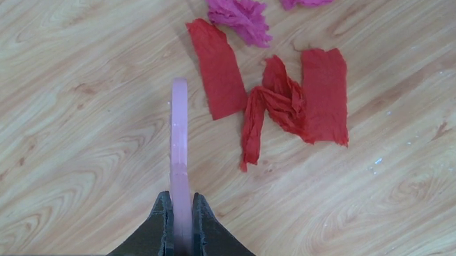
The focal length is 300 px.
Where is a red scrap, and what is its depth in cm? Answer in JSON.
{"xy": [219, 67], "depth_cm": 33.3}
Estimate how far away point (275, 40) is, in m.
0.332
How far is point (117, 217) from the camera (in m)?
0.353
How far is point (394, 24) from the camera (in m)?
0.324
